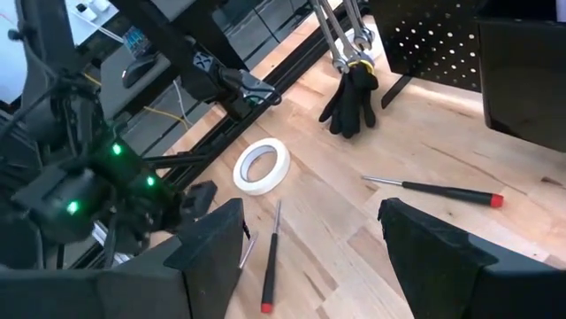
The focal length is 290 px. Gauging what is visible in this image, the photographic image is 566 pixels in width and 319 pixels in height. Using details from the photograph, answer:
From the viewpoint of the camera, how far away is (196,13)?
0.813 meters

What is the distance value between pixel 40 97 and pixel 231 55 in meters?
0.685

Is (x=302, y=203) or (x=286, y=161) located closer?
(x=302, y=203)

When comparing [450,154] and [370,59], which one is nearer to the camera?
[450,154]

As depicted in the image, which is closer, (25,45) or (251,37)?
(25,45)

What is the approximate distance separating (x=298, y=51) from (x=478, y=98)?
1.373ft

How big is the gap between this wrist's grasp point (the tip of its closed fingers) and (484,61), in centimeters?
22.8

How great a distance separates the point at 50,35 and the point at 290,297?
1.383 feet

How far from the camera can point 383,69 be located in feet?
1.746

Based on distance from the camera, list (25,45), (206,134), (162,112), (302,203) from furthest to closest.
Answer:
1. (162,112)
2. (206,134)
3. (302,203)
4. (25,45)

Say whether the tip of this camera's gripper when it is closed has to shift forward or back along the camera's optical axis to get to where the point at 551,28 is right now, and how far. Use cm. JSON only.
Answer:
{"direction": "forward", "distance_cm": 7.6}

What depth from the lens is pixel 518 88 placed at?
0.763 feet

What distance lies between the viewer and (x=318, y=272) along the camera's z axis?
0.376 m

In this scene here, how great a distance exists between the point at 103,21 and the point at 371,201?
256.9 centimetres

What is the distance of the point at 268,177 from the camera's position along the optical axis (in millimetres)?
505

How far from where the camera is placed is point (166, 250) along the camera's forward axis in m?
0.065

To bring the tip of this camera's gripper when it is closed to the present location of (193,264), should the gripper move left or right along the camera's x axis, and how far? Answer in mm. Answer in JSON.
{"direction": "left", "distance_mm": 31}

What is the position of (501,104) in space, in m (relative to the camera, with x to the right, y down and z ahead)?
(0.195, -0.050, 0.259)

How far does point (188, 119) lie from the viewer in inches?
99.17

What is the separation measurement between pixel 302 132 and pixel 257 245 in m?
0.222

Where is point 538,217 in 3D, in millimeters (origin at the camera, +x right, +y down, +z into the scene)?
(258, 60, 293)

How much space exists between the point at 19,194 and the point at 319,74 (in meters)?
0.526

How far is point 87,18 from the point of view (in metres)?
2.093

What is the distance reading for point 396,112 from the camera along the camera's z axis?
0.460 metres

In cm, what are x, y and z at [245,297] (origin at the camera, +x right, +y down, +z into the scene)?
(-6.1, 19.7, 40.8)

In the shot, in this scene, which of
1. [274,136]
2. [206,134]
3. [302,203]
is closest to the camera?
[302,203]

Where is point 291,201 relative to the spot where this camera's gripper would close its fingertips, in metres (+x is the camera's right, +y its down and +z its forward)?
(-0.006, 0.050, 0.355)
